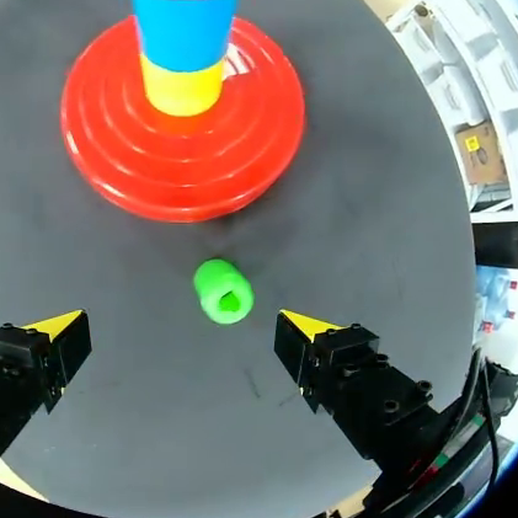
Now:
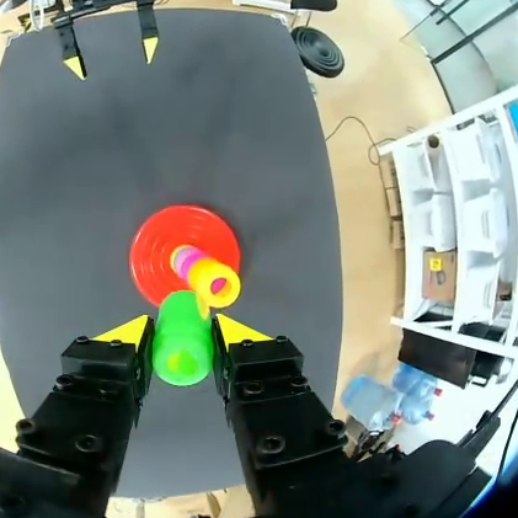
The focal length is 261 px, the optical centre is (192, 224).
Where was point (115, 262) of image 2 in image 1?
[34, 157]
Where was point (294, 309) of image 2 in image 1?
[408, 156]
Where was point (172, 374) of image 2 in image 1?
moved
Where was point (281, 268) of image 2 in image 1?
[357, 84]
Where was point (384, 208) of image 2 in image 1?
hidden
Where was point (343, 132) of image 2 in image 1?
hidden
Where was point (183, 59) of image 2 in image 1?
out of view
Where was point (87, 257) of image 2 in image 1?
out of view
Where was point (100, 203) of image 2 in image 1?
[4, 82]
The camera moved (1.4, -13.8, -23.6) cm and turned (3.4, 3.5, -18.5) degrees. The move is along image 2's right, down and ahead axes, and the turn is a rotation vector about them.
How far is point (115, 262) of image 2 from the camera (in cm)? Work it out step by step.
Same point in image 1: (34, 157)
Lens distortion: too large to triangulate
Estimated depth ~ 40.0 cm
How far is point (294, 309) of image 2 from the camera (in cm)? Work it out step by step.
Same point in image 1: (408, 156)
Lens distortion: too large to triangulate
Estimated depth ~ 42.2 cm
